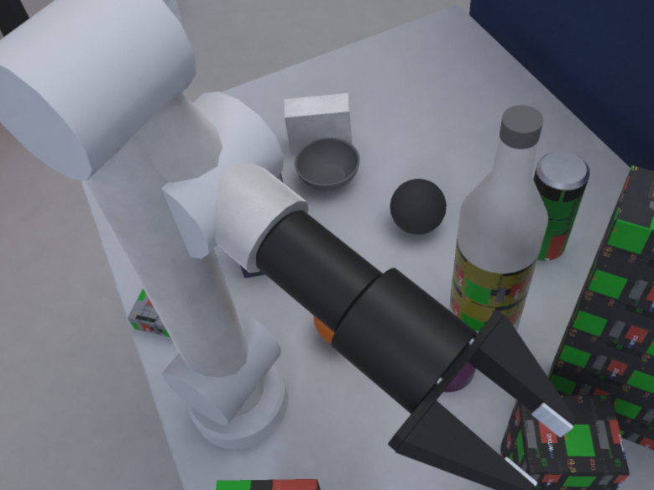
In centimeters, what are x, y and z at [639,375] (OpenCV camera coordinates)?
(26.0, 10.9, 56.4)

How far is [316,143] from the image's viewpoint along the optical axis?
891 millimetres

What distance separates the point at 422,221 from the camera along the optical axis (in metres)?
0.780

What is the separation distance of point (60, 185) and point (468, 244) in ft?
5.181

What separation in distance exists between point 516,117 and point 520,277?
0.169 m

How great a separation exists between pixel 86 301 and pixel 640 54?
4.396ft

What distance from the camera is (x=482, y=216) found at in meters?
0.573

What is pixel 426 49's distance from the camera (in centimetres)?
103.1

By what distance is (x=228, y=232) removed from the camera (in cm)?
42.2

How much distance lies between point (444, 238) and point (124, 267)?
1.288ft

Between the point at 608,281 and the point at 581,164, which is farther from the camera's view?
the point at 581,164

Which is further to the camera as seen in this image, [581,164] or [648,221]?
[581,164]

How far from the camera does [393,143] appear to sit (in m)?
0.919

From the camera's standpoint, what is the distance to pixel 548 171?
0.691 meters

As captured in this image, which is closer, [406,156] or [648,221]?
[648,221]

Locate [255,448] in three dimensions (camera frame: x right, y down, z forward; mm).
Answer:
(-72, 206, 684)

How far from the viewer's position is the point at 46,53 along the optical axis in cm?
31.8

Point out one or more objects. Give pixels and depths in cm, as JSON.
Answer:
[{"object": "ball", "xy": [418, 206], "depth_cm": 77.5}, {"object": "box", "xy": [316, 119], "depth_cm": 86.7}, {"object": "bottle", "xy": [501, 228], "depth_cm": 56.7}, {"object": "bowl", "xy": [327, 164], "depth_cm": 90.2}]
